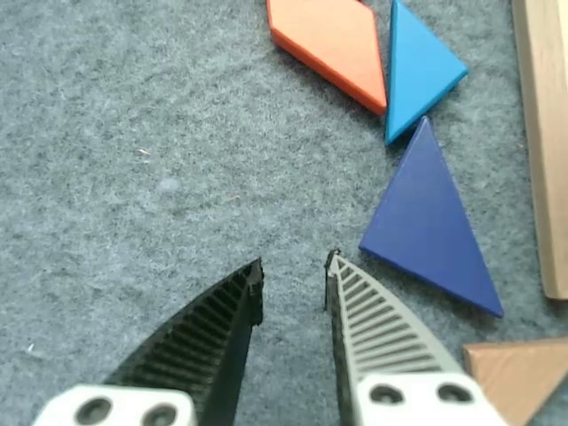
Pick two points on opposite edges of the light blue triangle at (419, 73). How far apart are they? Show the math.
Physical size ~ 2.4 cm
Endpoints: (388, 72), (464, 76)
Apparent size = sqrt((464 - 388)**2 + (76 - 72)**2) = 76 px
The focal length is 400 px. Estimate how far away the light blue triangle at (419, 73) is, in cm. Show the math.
Depth = focal length * physical size / apparent size = 400 * 2.4 / 76 = 12.6 cm
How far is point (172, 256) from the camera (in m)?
0.144
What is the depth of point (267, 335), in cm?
13.7
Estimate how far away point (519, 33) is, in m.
0.133
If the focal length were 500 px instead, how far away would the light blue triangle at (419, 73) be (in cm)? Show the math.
Depth = focal length * physical size / apparent size = 500 * 2.4 / 76 = 15.8 cm
